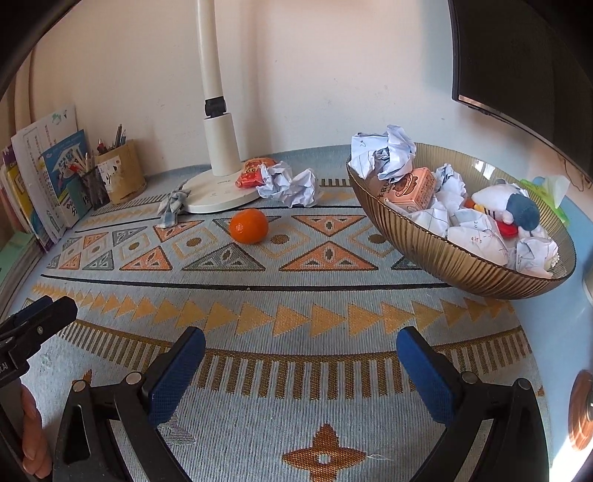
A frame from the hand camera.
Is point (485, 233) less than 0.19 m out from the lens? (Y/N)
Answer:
Y
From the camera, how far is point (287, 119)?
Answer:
0.346 m
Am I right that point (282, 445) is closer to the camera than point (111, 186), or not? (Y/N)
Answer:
Y
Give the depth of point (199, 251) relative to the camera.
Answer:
0.228 m
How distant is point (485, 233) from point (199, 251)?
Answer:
0.261 m
